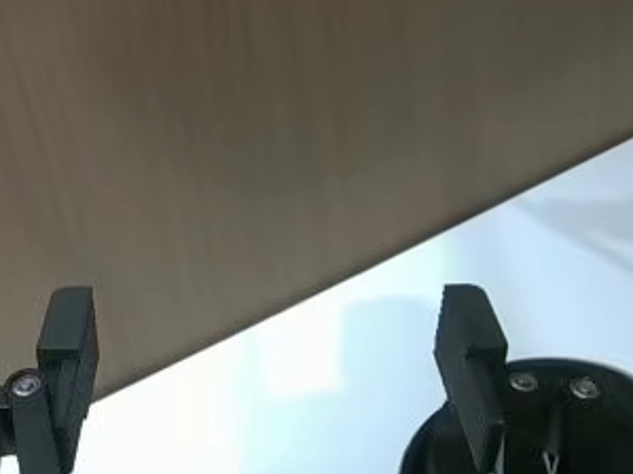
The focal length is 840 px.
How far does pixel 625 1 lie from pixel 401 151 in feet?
0.692

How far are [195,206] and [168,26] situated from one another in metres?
0.097

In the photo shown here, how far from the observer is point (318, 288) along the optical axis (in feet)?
1.671

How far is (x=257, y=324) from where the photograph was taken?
49.0cm

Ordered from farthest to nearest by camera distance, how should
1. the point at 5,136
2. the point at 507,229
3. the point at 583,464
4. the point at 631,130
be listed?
the point at 631,130
the point at 507,229
the point at 5,136
the point at 583,464

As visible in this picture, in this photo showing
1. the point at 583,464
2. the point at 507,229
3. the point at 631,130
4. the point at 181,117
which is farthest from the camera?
the point at 631,130

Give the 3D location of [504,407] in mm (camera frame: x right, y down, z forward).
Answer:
(34, 31, 161)

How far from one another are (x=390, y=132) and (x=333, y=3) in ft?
0.302

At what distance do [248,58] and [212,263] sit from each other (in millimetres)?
113

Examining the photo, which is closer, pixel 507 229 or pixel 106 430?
pixel 106 430

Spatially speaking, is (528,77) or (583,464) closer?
(583,464)

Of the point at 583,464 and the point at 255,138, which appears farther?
the point at 255,138

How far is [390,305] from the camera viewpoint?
489 mm

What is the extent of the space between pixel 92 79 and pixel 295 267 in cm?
17.3

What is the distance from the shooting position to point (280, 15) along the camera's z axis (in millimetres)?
421

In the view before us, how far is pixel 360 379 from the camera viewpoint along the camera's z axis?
17.25 inches

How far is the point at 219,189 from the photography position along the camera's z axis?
43.9cm

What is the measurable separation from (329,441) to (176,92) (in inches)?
7.15

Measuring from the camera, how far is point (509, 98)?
1.795 feet

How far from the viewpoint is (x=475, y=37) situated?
1.670 feet

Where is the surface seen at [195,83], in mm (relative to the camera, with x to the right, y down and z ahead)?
(-60, -76, 407)

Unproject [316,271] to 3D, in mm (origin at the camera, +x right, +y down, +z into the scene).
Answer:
(-1, 20, 503)

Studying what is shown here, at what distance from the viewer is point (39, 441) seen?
150mm
